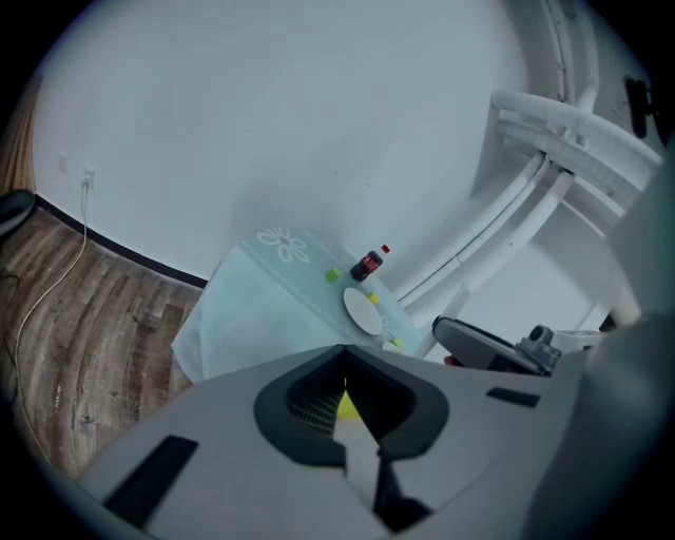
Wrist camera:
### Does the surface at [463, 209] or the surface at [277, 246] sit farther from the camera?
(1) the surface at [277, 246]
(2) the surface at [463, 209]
(2)

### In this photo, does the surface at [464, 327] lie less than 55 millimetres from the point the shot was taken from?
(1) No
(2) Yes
(1)

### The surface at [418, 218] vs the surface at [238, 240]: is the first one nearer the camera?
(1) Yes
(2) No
(2)

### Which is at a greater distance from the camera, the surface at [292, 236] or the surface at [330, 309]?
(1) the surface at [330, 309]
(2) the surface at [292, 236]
(2)

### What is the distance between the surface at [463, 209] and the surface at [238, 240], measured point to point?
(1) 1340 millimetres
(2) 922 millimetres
(1)

